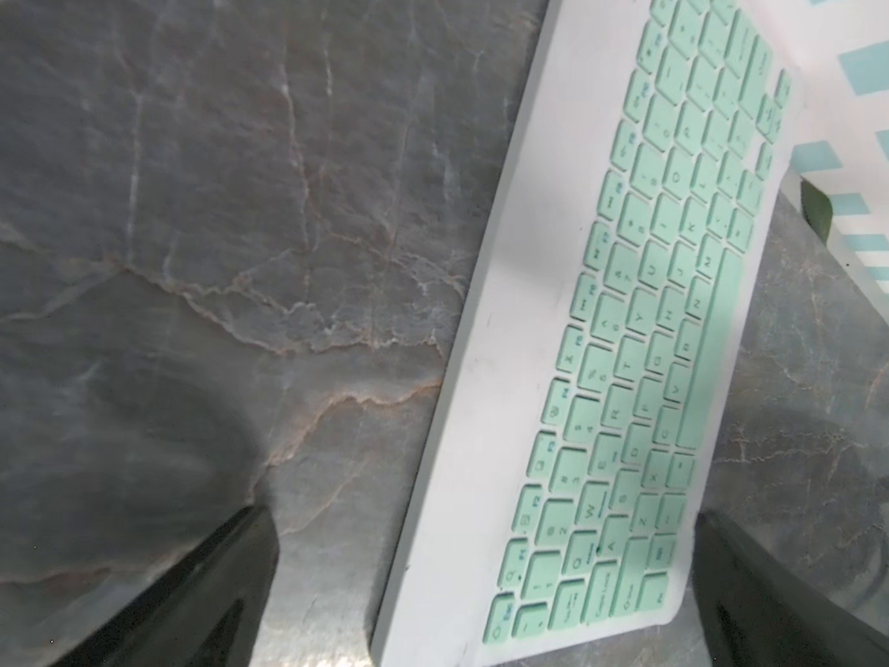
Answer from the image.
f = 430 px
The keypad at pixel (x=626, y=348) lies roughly 91 mm from the fingertips.
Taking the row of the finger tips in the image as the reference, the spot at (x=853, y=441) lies above it.
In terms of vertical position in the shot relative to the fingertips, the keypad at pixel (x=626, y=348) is further up.
